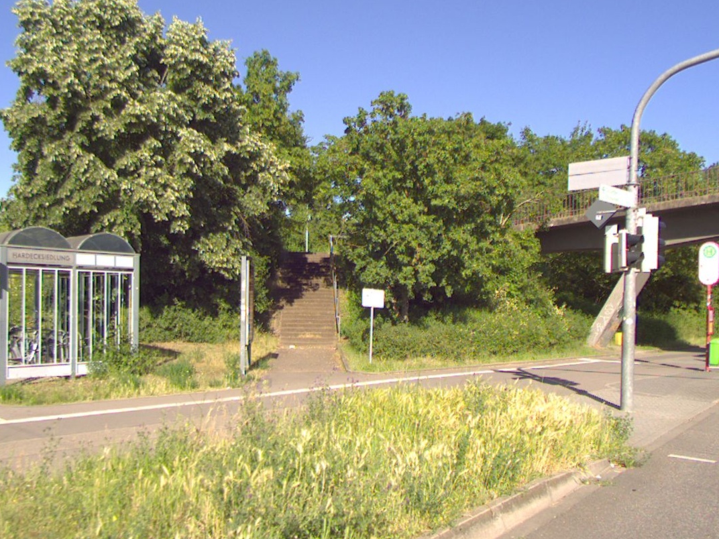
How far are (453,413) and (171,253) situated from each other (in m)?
14.4

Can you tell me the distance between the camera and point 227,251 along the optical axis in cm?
1991

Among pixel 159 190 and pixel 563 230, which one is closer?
pixel 159 190

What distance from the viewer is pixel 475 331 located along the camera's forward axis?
20.5 m

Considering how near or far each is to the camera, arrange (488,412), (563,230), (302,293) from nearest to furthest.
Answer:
(488,412)
(302,293)
(563,230)

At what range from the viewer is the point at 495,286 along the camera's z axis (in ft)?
84.4

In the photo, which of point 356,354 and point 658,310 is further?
point 658,310

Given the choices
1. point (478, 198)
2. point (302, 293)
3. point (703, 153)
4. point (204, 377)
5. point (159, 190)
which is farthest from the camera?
point (703, 153)

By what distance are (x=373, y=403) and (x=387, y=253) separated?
13195 millimetres

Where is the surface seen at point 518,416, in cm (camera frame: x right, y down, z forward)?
(163, 146, 698)

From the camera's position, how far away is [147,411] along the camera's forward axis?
9.73 meters

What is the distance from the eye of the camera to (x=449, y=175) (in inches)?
756

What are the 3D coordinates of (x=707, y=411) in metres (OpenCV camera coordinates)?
(5.74, 2.28, 11.56)

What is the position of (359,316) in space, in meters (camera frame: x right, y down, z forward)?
(-0.05, 1.53, 22.69)

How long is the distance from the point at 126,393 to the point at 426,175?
10.1m

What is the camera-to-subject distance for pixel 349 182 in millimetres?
25486

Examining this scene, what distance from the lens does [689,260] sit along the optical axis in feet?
126

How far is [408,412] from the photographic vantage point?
6.74 metres

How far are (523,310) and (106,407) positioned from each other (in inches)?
654

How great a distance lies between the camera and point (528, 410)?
22.6ft

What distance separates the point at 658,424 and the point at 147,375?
29.3ft

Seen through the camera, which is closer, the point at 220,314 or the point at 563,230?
the point at 220,314

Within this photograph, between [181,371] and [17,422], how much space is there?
5.10 metres
